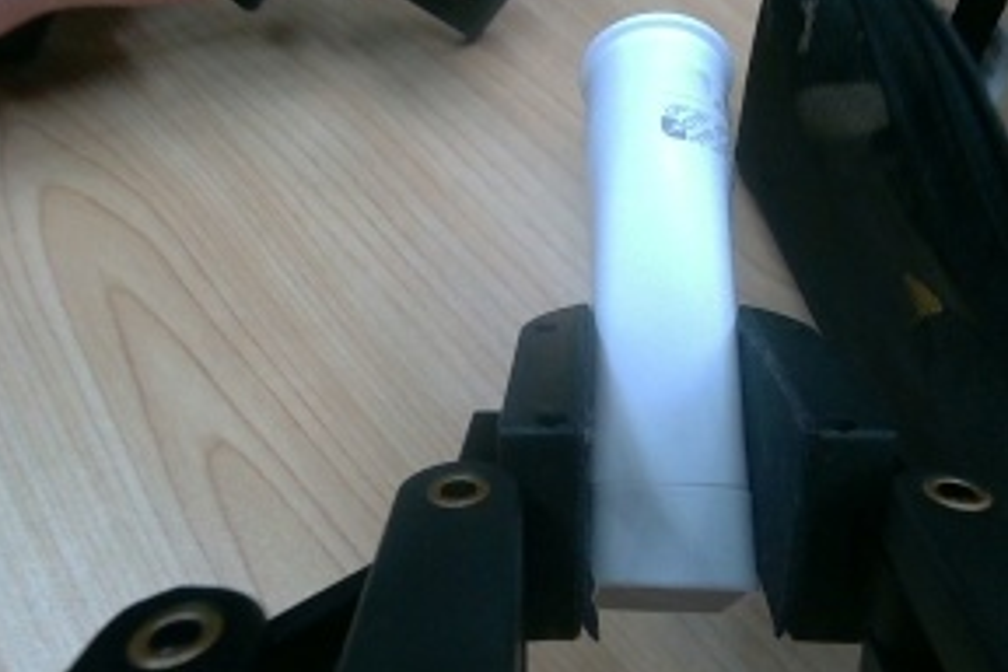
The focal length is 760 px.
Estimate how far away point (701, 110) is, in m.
0.136
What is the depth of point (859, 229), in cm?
13.7
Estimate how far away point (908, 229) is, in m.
0.119
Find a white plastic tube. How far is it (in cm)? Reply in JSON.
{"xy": [673, 505], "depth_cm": 9.1}
